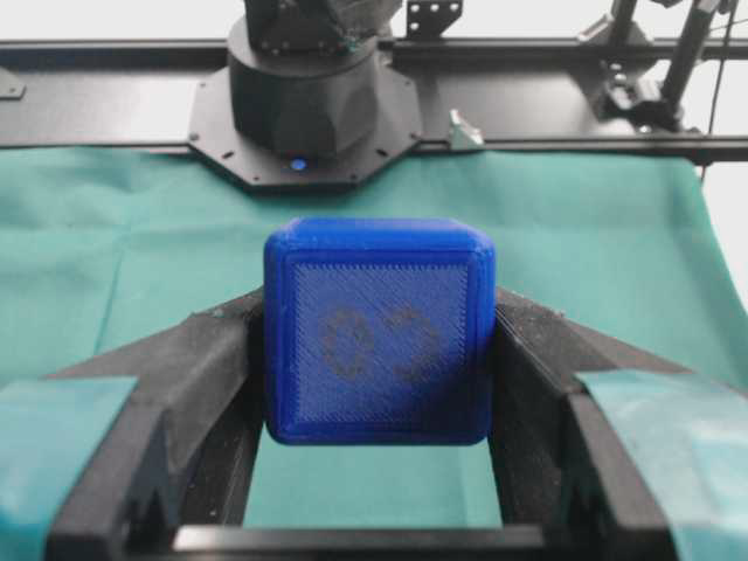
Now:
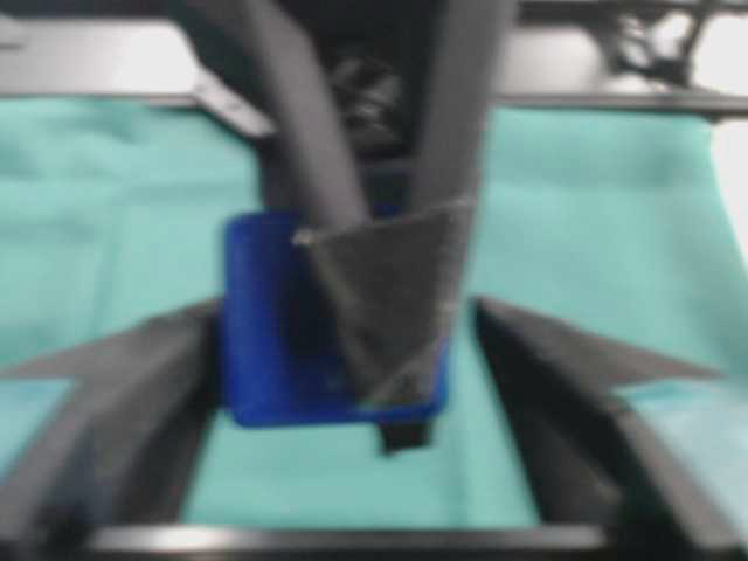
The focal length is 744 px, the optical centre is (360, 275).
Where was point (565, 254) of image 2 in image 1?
[563, 294]
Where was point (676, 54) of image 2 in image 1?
[658, 97]
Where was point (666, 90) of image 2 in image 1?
[654, 133]
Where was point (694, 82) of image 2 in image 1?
[681, 126]
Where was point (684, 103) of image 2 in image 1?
[672, 144]
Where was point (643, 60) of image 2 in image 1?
[629, 104]
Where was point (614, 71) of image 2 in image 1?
[602, 116]
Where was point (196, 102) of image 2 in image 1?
[191, 150]
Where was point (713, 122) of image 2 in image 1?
[703, 165]
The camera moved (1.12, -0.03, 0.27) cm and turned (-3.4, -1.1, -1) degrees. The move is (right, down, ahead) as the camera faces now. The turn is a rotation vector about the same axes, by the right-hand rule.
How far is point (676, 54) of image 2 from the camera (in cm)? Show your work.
In image 1: (658, 97)
Lens distortion: small
With the camera's turn undone = (658, 97) rotated by (3.4, 1.1, 1) degrees = (683, 53)
Parallax in x = 683 - 676 = 7 px, too small to triangulate
Depth: about 67.2 cm
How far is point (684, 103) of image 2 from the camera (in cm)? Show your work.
In image 1: (672, 144)
Lens distortion: small
With the camera's turn undone = (672, 144) rotated by (3.4, 1.1, 1) degrees = (696, 102)
Parallax in x = 696 - 684 = 12 px
Pixels from centre = 696 - 360 = 336 px
Depth = (focal length * move right - pixels from centre * move ahead) / parallax = (744 * 1.12 - 336 * 0.27) / 12 = (833.28 - 90.72) / 12 = 742.56 / 12 = 61.9 cm
